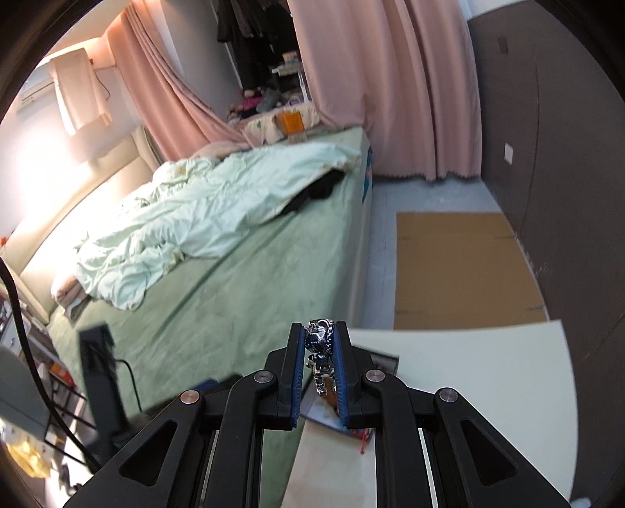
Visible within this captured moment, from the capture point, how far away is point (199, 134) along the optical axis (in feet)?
5.114

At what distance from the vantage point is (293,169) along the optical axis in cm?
73.6

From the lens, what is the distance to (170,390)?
37.0cm

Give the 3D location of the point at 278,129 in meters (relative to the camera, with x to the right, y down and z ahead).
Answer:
(-0.263, -0.979, 1.477)

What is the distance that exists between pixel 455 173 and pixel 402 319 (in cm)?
126.2

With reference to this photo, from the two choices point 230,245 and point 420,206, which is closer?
point 230,245

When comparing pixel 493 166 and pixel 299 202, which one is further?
pixel 493 166

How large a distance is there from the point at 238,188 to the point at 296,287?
23.83 inches

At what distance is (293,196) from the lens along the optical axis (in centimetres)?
70.4

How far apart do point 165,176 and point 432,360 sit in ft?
5.055

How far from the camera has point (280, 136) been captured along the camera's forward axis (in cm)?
149.9

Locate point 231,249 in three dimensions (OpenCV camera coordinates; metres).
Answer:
(-0.240, -0.055, 0.655)

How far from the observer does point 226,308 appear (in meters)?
0.499

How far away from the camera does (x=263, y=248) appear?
0.623 m

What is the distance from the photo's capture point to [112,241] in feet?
2.729

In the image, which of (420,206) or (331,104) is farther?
(420,206)

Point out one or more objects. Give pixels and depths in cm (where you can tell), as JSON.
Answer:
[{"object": "silver chain necklace", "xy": [320, 344]}, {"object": "white table", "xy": [488, 390], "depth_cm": 24.6}]

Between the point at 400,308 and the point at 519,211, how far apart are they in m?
0.818
